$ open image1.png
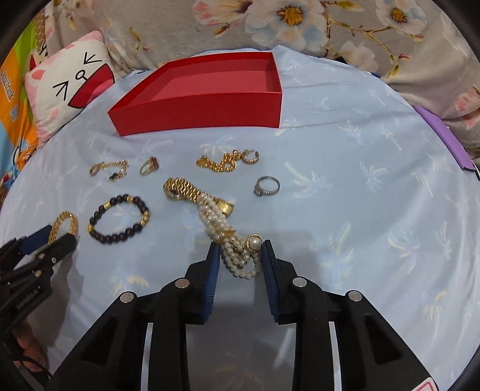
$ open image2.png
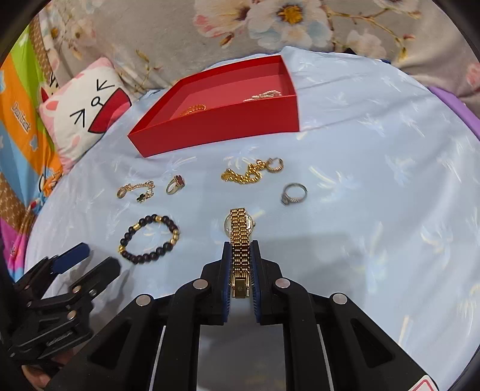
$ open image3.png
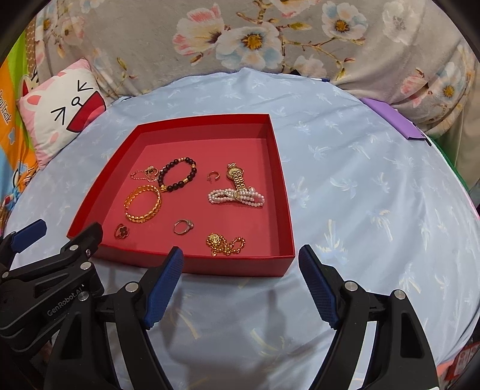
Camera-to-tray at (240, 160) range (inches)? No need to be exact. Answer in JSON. {"answer_in": 11}
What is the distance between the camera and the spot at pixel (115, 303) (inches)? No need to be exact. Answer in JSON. {"answer_in": 2}
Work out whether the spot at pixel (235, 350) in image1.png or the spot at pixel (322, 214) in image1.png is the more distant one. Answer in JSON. {"answer": "spot at pixel (322, 214) in image1.png"}
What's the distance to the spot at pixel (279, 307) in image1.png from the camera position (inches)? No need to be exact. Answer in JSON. {"answer_in": 3}
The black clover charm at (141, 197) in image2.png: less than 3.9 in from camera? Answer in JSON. {"answer": false}
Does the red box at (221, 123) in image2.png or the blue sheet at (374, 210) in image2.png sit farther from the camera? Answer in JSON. {"answer": "red box"}
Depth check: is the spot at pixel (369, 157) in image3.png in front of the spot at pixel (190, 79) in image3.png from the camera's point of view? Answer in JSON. {"answer": true}
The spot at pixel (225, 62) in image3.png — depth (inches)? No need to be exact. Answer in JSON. {"answer_in": 20}
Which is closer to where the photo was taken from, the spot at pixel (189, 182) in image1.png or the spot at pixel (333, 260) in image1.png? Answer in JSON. {"answer": "spot at pixel (333, 260) in image1.png"}
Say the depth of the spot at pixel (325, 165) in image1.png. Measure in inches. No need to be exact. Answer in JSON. {"answer_in": 7}
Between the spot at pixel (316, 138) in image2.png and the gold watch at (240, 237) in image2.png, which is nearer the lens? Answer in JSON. {"answer": "gold watch at (240, 237) in image2.png"}
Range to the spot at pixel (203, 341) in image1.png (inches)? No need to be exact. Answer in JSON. {"answer_in": 4}
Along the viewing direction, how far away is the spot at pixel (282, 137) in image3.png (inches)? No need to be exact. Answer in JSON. {"answer_in": 13}
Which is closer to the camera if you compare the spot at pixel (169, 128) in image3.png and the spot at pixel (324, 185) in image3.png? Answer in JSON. {"answer": "spot at pixel (324, 185) in image3.png"}
